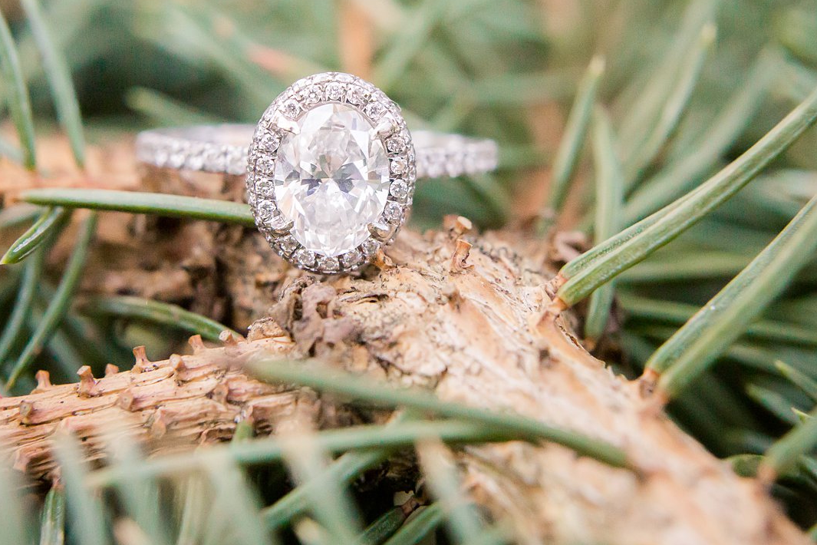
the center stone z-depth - 55 millimetres
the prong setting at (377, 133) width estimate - 9 millimetres
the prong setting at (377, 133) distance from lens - 55 millimetres
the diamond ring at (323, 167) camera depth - 55 millimetres
